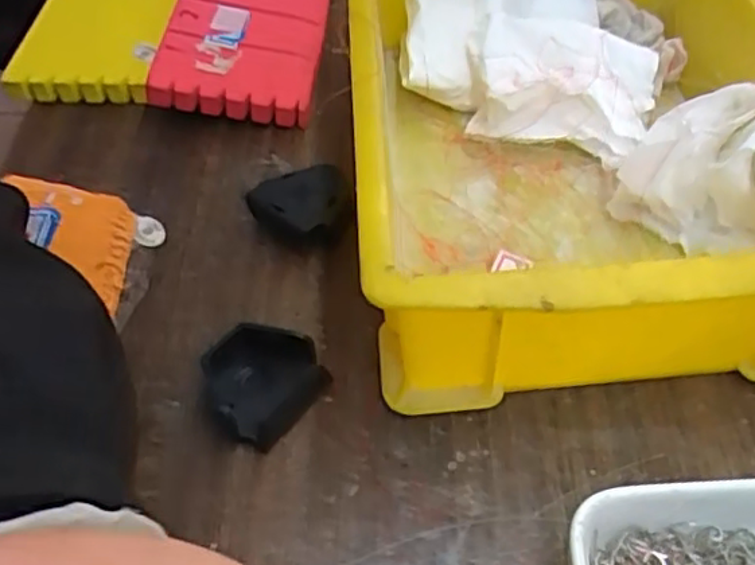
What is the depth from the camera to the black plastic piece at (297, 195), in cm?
31.6
